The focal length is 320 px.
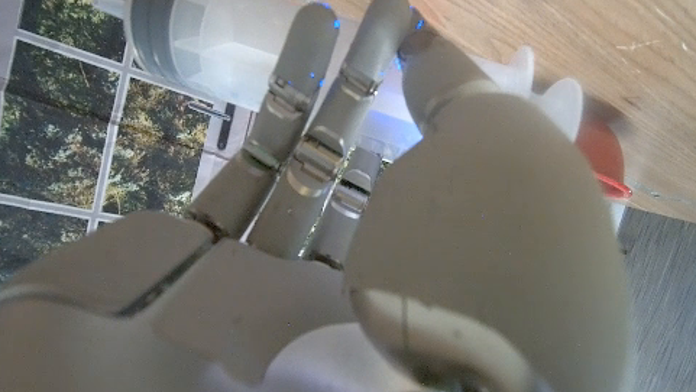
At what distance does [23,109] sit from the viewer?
0.436m

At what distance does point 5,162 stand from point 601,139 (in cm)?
67.2

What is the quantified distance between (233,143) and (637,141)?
0.506 metres

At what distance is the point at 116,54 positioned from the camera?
0.452m

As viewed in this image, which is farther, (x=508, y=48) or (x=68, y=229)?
(x=68, y=229)

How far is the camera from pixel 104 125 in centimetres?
46.5

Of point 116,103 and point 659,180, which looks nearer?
point 659,180

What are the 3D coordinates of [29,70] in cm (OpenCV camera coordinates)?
(-40.1, -14.8, 43.0)

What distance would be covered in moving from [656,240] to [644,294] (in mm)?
248

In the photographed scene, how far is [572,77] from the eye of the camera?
22.1 cm

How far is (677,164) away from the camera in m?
0.307

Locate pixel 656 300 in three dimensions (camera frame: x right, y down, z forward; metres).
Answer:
(1.444, 0.449, 1.450)

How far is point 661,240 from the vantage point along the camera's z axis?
148.5 cm

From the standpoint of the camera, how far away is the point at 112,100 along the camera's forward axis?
0.461 metres

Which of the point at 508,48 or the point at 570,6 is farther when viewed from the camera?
the point at 508,48

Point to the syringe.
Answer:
[223,36]

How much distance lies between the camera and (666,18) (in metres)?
0.135

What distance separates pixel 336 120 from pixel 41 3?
1.746ft
